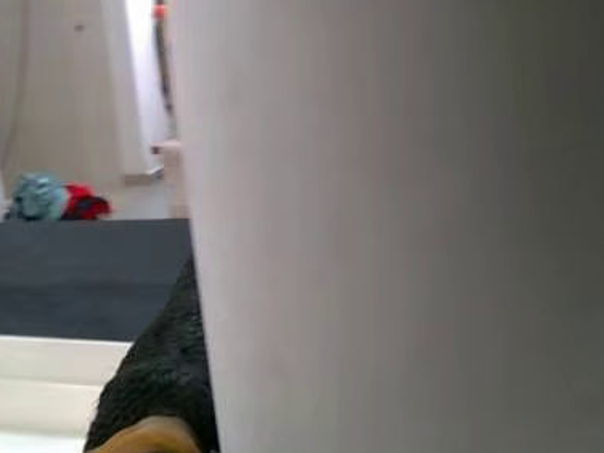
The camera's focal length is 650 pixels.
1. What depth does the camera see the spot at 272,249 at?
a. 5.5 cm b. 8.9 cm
a
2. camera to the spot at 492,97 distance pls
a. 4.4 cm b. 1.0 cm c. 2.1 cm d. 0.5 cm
a
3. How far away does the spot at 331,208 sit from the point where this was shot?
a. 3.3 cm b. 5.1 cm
b
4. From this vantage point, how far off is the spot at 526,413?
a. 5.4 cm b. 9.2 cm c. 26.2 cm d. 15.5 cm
a
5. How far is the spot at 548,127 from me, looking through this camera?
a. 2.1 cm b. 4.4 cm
b
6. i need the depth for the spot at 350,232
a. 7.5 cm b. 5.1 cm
b
